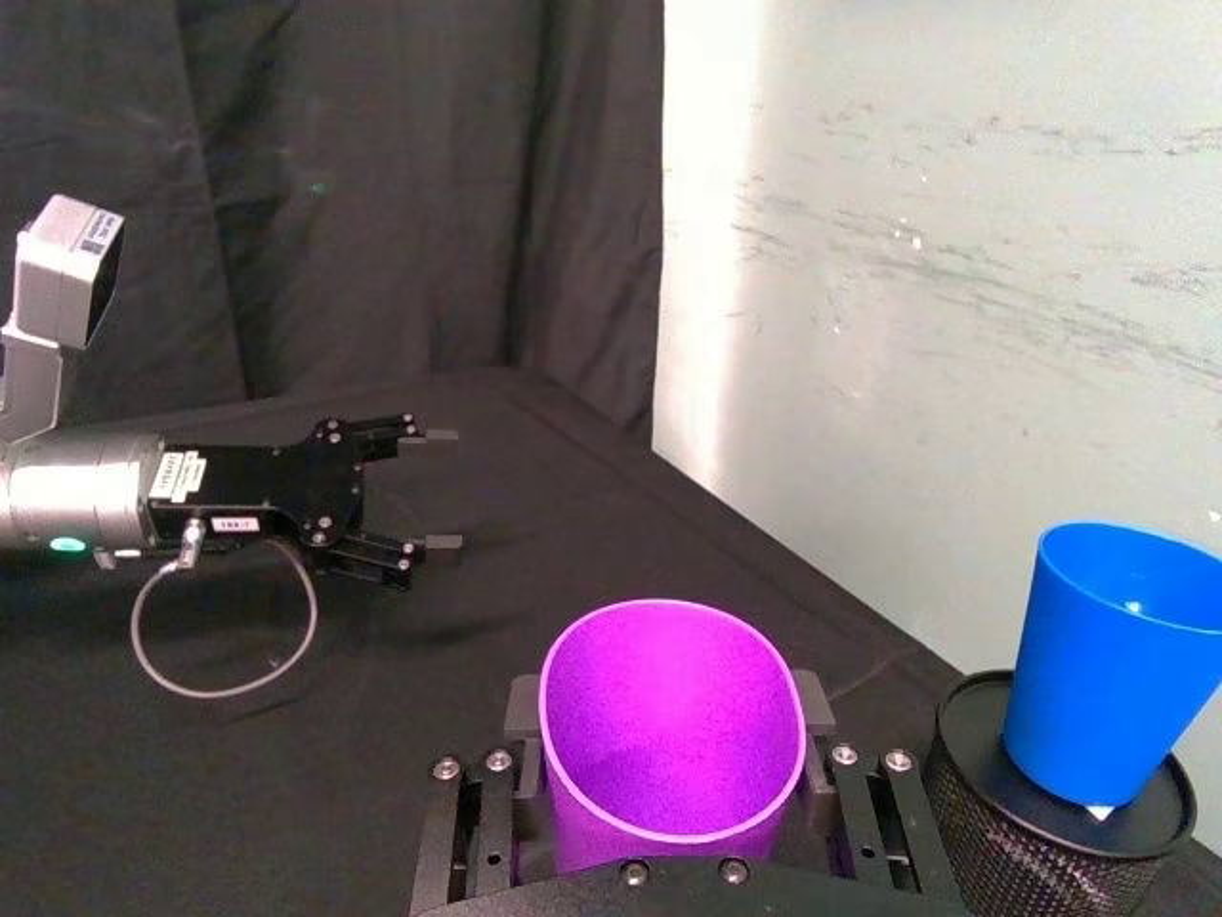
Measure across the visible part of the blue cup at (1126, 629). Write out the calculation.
Physical span ≈ 9.6 cm
Edge pixels: (1093, 805), (1145, 531)
Span in the image = sqrt((1145 - 1093)^2 + (805 - 531)^2) = 279 px
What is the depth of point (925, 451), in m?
0.781
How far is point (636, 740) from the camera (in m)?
0.172
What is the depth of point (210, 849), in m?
0.328
